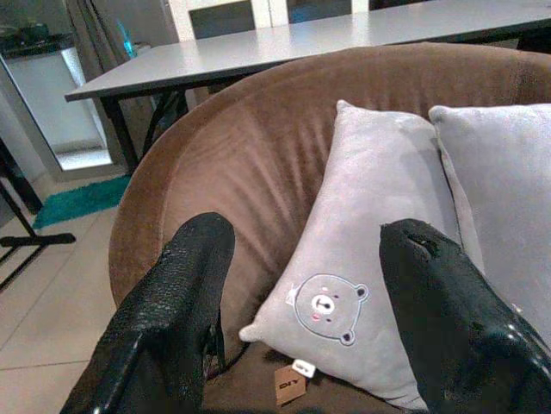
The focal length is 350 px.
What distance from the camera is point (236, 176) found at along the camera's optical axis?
0.570 m

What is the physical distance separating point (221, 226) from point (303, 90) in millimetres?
586

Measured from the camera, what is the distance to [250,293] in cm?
57.0

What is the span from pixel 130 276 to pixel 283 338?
8.59 inches

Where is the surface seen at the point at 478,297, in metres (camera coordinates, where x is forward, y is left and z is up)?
(0.064, -0.036, -0.016)

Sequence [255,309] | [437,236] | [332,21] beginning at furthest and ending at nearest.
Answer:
1. [332,21]
2. [255,309]
3. [437,236]

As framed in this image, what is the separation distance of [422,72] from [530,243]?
363 millimetres

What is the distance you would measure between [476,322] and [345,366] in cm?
42.0

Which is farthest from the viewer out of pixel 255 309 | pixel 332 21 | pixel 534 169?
pixel 332 21

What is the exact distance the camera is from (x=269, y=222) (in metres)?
0.606

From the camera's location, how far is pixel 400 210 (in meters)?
0.469

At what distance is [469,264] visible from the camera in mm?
73

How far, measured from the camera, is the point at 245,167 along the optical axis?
22.99 inches

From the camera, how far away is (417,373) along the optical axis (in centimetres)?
8.1

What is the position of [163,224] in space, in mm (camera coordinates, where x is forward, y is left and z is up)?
(479, 161, -23)

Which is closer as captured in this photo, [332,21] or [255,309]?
[255,309]

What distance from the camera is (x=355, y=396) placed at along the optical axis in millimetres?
465

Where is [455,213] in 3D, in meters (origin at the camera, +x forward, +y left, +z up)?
(0.487, -0.244, -0.008)

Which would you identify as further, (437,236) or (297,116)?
(297,116)

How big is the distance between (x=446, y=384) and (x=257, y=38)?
1.153m

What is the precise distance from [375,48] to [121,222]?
555 millimetres

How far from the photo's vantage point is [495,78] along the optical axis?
60.2 cm
